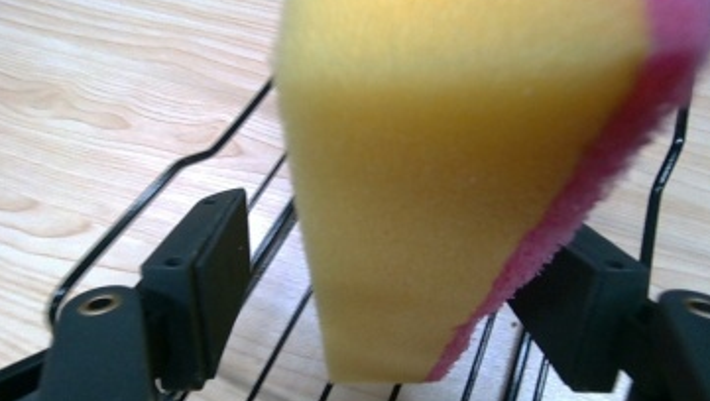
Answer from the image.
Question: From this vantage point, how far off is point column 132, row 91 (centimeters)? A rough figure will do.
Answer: Estimated at 24 cm.

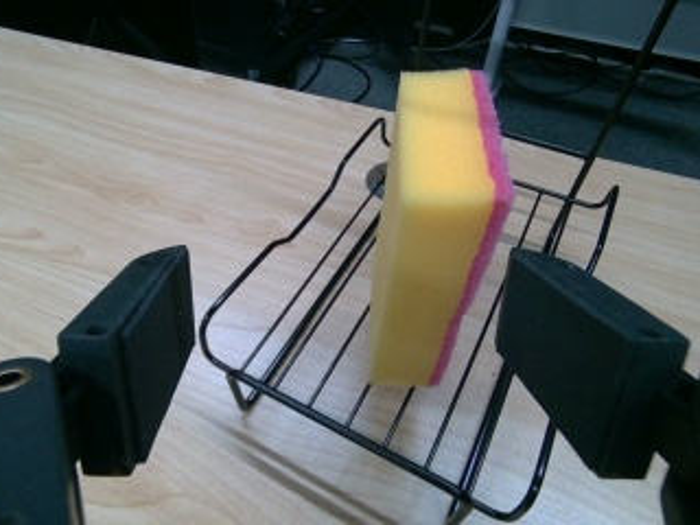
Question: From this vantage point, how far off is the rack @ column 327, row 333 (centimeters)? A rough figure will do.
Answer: Estimated at 27 cm.

